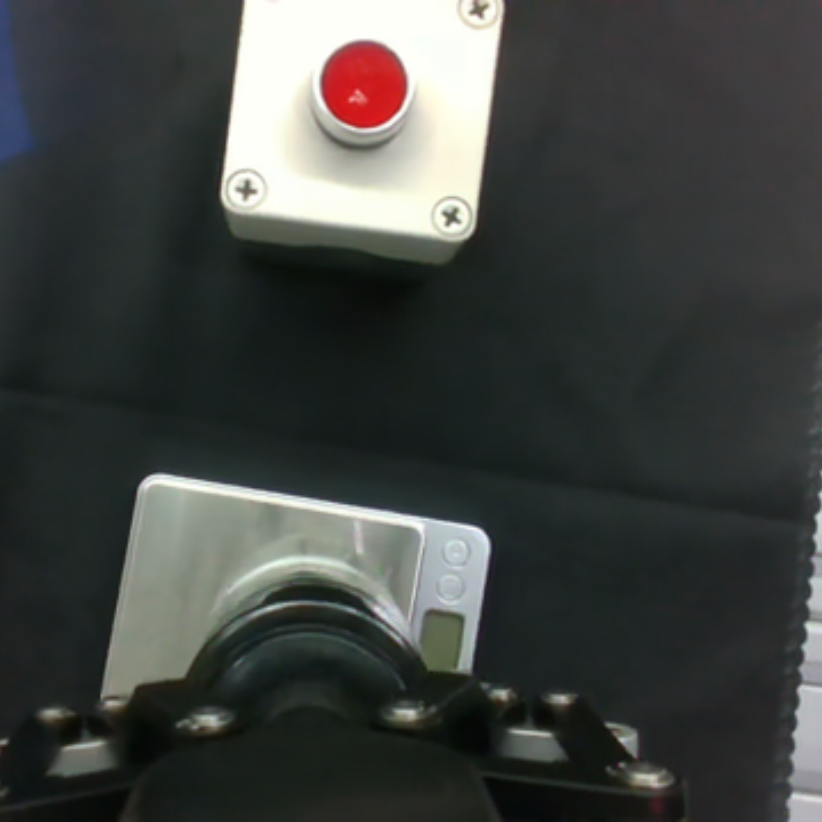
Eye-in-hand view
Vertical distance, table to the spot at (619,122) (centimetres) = 0.0
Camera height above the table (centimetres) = 37.6
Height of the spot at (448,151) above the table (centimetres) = 8.4
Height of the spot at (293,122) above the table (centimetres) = 8.4
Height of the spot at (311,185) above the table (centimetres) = 8.3
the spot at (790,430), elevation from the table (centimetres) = 0.0
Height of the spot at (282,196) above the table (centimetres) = 8.3
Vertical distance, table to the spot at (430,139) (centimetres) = 8.4
